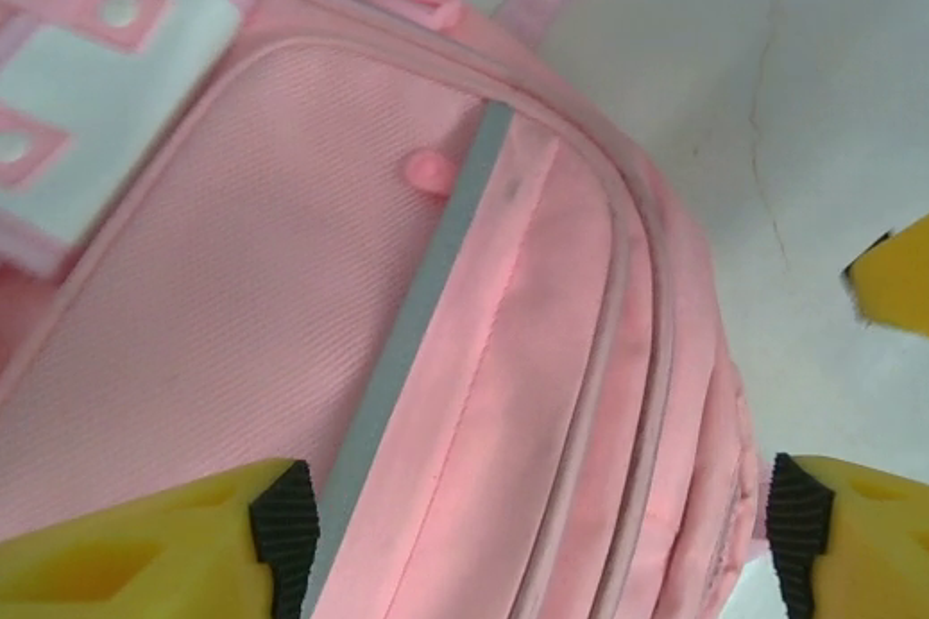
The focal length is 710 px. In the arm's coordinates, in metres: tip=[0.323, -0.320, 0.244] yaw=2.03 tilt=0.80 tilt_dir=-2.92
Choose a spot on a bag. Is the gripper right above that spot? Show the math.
Bag: at (478, 342)
Where the gripper would land: (443, 480)
Gap right in the image: about 0.009 m
Gap up in the image: about 0.040 m
Image right, in the arm's axes = (cos(yaw), sin(yaw)) = (cos(2.03), sin(2.03)) = (-0.443, 0.896)
Image up, in the arm's axes = (-sin(yaw), cos(yaw)) = (-0.896, -0.443)
Move = gap right * image right + gap up * image up = 0.009 * (-0.443, 0.896) + 0.040 * (-0.896, -0.443) = (-0.040, -0.010) m
Goal = tip + move = (0.323, -0.320) + (-0.040, -0.010) = (0.283, -0.330) m
Distance to move = sqrt((-0.040)^2 + (-0.010)^2) = 0.041 m
Lined up (within 0.02 m)? 0.041 >= 0.02, so no
